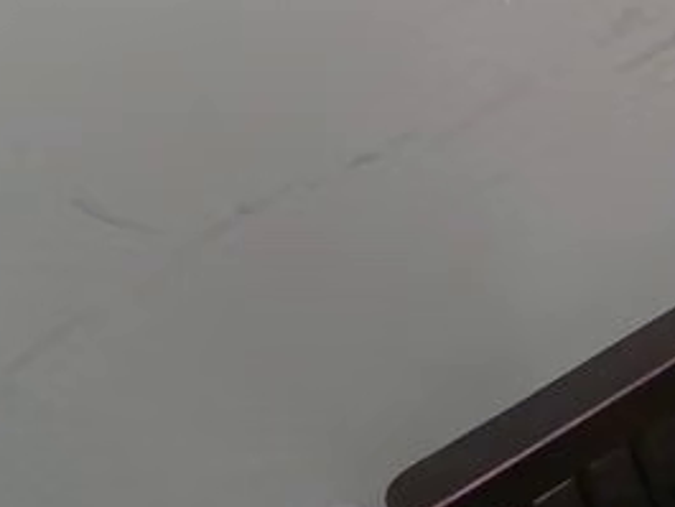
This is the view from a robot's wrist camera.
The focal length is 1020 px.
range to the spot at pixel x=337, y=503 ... 441mm
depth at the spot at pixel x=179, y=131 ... 381mm
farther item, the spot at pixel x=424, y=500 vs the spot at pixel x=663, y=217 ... the spot at pixel x=663, y=217
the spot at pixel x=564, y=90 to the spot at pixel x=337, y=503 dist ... 200mm
